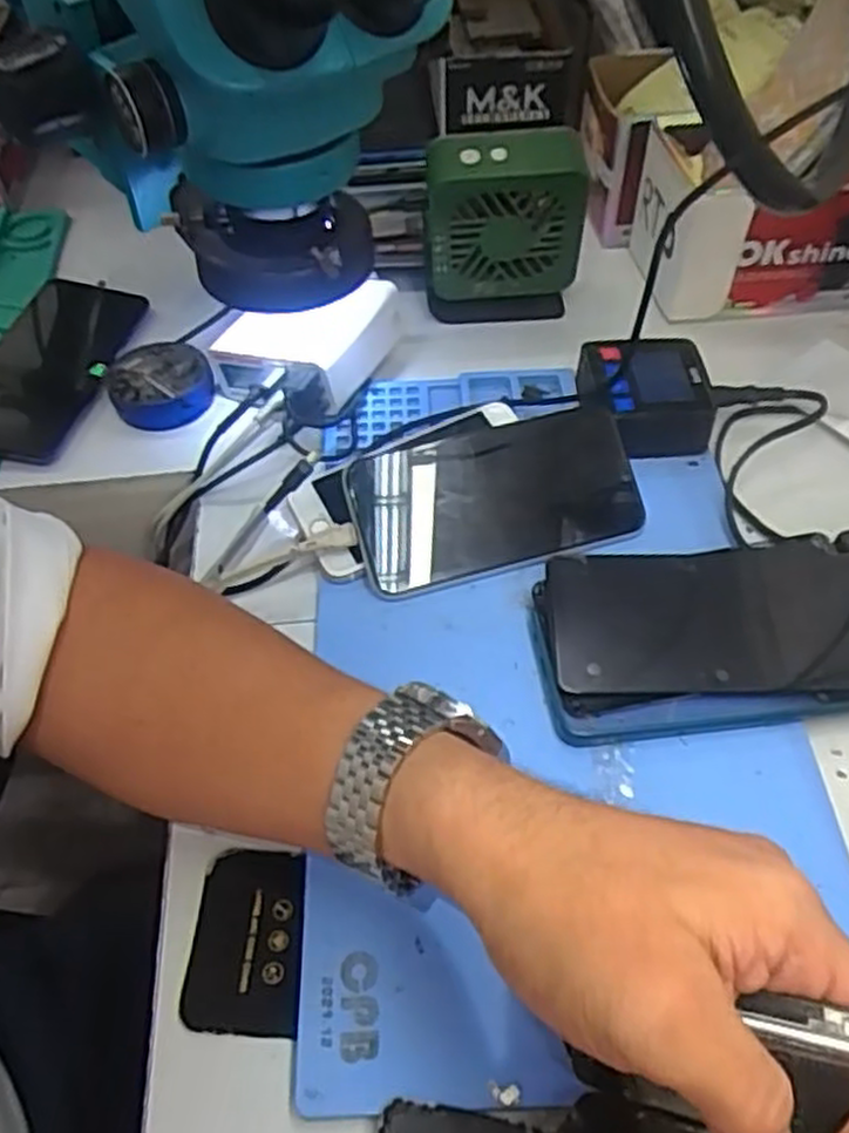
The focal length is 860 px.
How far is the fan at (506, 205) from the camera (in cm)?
54.8
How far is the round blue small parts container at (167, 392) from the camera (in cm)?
54.0
